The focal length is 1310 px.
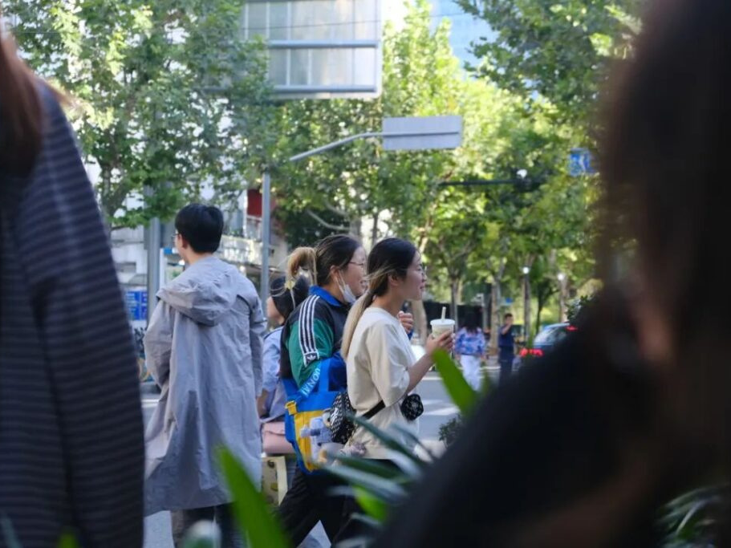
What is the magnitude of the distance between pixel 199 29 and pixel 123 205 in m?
3.96

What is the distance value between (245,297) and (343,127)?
35709mm

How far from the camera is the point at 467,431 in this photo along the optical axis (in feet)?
2.93

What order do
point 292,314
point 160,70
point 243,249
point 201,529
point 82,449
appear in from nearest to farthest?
point 201,529 < point 82,449 < point 292,314 < point 160,70 < point 243,249

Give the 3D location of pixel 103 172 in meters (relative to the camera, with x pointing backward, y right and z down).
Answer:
(-25.72, -5.13, -1.98)

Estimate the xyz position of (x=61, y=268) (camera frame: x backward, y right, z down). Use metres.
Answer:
(-1.72, -0.40, -0.01)

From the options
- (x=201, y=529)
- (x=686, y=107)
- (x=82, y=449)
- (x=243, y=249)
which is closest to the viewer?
(x=686, y=107)

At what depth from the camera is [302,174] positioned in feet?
133

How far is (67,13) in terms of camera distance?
21.7 metres

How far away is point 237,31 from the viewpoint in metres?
26.8

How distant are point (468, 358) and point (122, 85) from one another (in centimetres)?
839

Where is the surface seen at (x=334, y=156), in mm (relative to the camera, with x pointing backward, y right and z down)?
(-41011, -977, -3659)

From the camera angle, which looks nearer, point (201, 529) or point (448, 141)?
point (201, 529)

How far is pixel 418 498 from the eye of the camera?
891mm

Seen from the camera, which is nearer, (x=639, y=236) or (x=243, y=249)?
(x=639, y=236)

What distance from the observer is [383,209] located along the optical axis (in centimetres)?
4328

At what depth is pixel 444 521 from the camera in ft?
2.83

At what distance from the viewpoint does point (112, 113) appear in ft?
78.4

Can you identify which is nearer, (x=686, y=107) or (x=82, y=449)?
(x=686, y=107)

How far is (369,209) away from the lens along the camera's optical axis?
142ft

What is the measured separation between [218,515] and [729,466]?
14.8 ft

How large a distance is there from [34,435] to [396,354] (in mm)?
3534

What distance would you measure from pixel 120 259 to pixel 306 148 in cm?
642
